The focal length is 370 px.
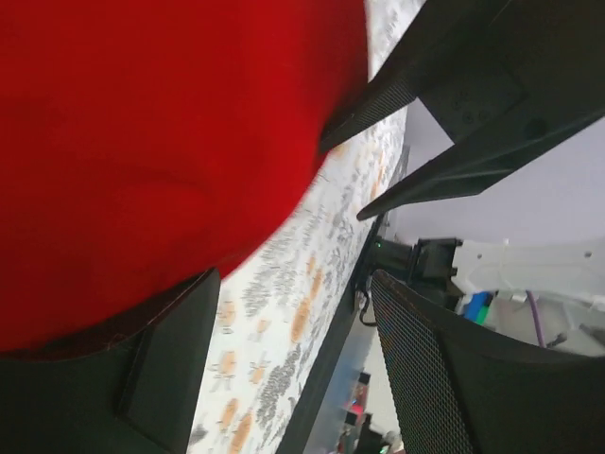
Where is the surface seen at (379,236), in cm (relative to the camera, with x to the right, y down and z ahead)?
(14.0, 1.1, 61.4)

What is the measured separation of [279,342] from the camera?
0.294 meters

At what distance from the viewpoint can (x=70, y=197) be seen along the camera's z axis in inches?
3.84

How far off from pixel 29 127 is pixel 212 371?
0.155 m

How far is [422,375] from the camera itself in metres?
0.087

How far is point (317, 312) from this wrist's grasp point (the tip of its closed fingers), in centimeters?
24.5

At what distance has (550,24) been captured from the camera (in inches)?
5.55

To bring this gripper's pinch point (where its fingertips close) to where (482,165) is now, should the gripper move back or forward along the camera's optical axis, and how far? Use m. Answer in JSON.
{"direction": "forward", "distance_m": 0.018}

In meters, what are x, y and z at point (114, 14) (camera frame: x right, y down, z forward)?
(-0.046, -0.055, 0.093)

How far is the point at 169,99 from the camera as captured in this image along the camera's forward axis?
117mm

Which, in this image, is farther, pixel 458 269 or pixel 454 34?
pixel 458 269

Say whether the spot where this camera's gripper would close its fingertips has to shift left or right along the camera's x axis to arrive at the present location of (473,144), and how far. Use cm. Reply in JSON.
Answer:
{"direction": "right", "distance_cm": 7.5}

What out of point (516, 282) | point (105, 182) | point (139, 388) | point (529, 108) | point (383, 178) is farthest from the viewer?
point (383, 178)

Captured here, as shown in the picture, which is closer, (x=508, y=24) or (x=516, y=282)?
(x=508, y=24)

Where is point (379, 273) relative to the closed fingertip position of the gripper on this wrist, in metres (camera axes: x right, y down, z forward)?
(0.032, -0.002, -0.014)

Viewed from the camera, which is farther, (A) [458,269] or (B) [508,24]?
(A) [458,269]

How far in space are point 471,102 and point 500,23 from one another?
3.8 centimetres

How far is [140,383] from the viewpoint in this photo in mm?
77

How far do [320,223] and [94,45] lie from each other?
9.92 inches

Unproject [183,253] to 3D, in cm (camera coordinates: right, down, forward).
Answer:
(-4.3, 0.9, 14.4)

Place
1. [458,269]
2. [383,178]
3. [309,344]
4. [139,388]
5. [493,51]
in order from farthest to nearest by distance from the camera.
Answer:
[383,178], [458,269], [309,344], [493,51], [139,388]

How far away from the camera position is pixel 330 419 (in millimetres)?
631

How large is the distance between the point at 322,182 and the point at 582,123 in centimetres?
19.0

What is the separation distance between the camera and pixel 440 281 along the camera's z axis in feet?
1.744

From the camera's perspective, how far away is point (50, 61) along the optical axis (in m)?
0.084

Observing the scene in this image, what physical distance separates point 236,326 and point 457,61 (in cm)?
18.5

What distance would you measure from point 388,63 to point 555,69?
6.5 cm
